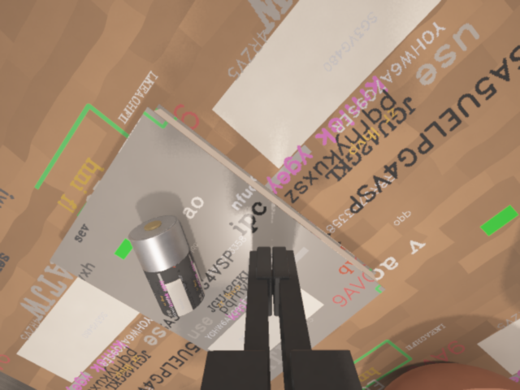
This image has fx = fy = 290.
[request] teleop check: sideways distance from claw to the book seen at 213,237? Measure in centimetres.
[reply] left 3.3
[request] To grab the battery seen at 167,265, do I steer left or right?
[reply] left
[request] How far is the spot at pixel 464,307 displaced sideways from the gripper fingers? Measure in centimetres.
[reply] right 13.9
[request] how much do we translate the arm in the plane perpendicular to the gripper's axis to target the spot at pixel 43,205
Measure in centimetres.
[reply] left 14.2 / up 2.0
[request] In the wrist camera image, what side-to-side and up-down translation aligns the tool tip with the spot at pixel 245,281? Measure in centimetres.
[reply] left 1.5 / down 2.3
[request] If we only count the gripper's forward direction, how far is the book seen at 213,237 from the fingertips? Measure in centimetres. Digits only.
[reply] 1.4
